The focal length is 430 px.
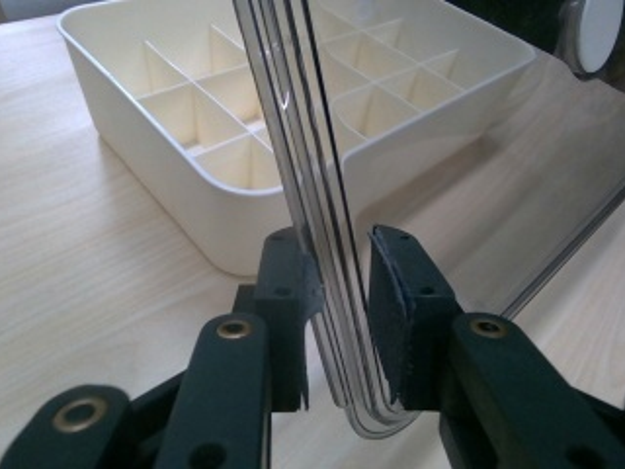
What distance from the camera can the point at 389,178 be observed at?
27.7cm

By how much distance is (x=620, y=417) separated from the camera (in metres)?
0.062

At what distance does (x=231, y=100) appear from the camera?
1.019 ft

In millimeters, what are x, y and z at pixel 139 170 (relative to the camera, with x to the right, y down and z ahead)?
(-109, -40, 264)

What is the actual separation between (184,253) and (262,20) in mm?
197

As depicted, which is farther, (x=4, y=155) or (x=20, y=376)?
(x=4, y=155)

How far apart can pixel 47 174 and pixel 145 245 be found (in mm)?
89

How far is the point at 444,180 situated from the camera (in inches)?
12.71

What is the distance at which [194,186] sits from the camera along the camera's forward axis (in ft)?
0.660

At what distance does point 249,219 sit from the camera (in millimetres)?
197

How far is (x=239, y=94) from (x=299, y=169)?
0.253 meters

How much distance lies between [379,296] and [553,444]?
0.158 ft

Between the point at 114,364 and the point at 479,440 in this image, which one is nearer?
the point at 479,440

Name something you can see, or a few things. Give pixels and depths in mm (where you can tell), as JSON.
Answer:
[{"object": "tray", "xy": [206, 126], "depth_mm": 288}, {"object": "lid", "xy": [487, 176]}]

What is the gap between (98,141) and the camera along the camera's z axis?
0.970ft

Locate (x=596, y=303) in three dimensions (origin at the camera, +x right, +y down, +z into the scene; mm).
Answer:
(184, 45, 280)

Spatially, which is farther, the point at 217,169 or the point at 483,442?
the point at 217,169

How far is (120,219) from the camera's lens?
257 millimetres
